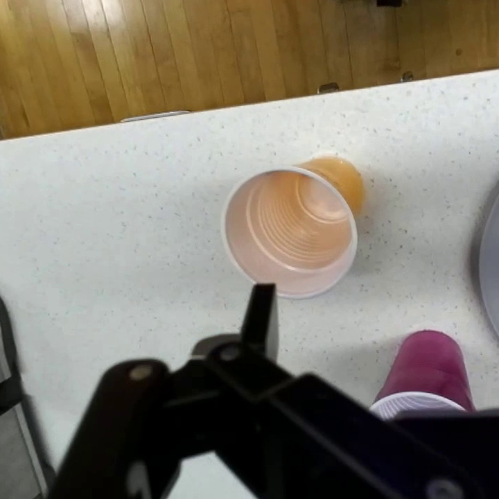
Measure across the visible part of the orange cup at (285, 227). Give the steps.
Actual size ≈ 9.0 cm
Edge pixels: (239, 185), (341, 278)
Size in the image = √((341 - 239)² + (278 - 185)²) = 138 px
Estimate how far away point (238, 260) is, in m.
0.347
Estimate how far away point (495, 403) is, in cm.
46.3
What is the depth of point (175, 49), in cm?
133.5
